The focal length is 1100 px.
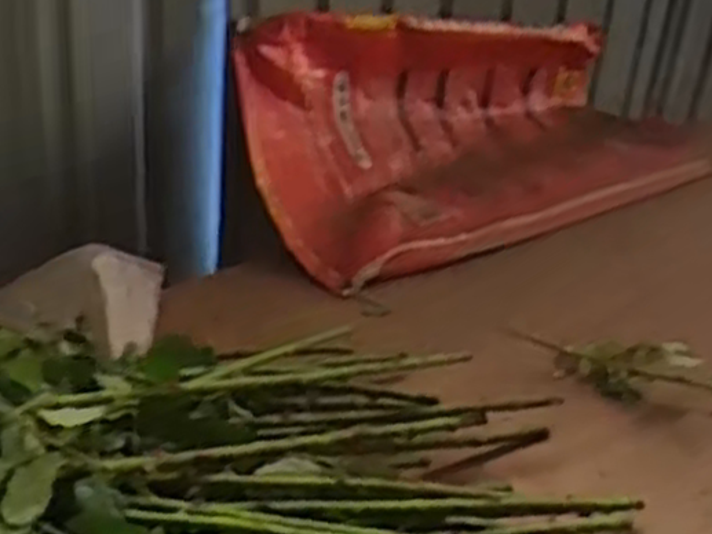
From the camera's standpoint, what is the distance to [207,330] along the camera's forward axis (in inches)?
42.34

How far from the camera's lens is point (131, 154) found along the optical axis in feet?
4.352

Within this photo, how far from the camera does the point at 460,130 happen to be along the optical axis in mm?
1623

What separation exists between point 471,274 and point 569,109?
2.099 feet

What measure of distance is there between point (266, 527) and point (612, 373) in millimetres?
482

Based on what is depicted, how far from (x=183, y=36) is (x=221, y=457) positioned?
680mm

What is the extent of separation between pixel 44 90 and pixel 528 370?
0.607 m

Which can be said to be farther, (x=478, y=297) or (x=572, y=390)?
(x=478, y=297)

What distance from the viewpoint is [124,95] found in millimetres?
1288

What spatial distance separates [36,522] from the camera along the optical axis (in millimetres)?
639

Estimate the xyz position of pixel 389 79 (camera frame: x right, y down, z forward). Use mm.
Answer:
(46, -262, 1530)

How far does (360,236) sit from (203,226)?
0.218 metres

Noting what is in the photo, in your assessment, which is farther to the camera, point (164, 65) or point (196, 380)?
point (164, 65)

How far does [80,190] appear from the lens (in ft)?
4.298

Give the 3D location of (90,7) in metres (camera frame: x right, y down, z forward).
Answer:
(-0.290, -0.284, 1.200)

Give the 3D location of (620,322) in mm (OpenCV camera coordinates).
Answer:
(275, 58, 1139)

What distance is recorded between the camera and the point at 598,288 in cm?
116.6

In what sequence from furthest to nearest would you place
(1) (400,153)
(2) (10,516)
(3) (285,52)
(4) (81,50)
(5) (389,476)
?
(1) (400,153) → (3) (285,52) → (4) (81,50) → (5) (389,476) → (2) (10,516)

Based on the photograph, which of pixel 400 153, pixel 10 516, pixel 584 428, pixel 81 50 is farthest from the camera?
pixel 400 153

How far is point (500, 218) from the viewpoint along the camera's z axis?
4.354 feet

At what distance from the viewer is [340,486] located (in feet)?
2.571

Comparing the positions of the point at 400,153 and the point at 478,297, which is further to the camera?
the point at 400,153

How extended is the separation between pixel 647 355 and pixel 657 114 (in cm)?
119.2
